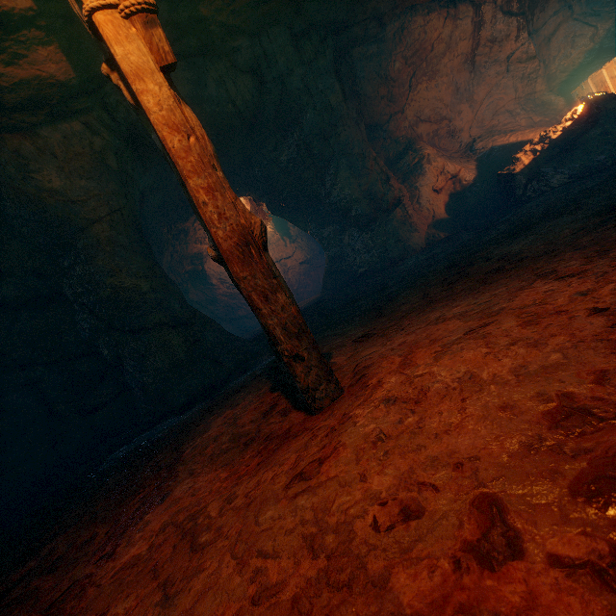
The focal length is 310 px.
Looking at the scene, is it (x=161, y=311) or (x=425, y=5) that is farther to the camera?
(x=425, y=5)

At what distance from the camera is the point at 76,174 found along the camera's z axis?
5.11m

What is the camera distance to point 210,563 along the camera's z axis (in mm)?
1192

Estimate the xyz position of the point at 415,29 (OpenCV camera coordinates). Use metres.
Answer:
(2.55, -6.61, 7.31)

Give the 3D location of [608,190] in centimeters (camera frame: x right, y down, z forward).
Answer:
(349, -137, 357)

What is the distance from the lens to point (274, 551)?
1.08m

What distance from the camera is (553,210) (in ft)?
13.2

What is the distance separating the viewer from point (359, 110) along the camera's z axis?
27.1ft

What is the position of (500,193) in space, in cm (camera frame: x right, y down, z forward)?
(534, -315, 852)

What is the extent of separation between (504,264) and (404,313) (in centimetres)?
112

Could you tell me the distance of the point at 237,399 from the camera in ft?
11.6

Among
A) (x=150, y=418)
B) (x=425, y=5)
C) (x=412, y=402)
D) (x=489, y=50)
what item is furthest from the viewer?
(x=489, y=50)

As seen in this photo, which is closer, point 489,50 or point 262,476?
point 262,476

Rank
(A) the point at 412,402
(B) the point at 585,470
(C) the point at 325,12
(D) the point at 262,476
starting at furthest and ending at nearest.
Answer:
(C) the point at 325,12
(D) the point at 262,476
(A) the point at 412,402
(B) the point at 585,470

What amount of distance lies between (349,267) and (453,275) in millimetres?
6118

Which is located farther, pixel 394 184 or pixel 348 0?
pixel 394 184

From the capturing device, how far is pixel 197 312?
5.99 meters

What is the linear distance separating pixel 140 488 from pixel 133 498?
0.13 m

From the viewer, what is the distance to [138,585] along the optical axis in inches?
54.6

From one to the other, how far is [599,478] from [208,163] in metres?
2.28

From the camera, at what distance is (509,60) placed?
29.2ft

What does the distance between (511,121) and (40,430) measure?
14.2m

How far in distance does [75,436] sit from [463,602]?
673cm
